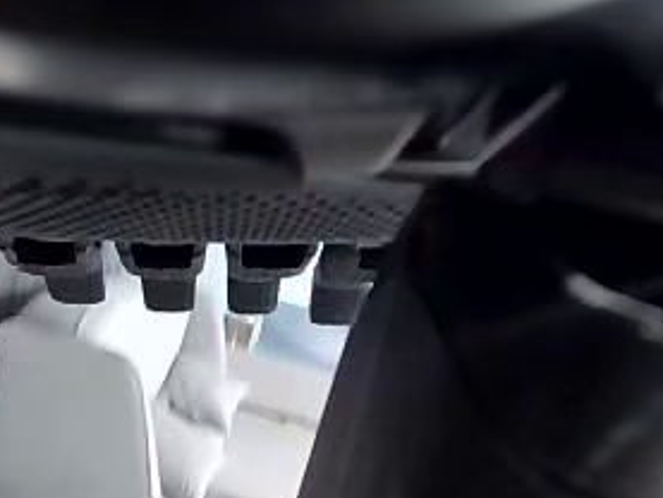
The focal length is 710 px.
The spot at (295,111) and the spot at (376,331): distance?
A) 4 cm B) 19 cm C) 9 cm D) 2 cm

D)

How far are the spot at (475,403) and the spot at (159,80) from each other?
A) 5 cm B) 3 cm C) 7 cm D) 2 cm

B)

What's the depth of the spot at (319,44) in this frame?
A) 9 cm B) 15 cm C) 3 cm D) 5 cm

D)

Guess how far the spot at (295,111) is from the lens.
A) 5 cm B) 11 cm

A)

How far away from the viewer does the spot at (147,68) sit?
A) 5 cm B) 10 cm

A)

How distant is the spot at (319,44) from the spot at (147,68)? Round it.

1 cm.

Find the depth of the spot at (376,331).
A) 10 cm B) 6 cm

B)

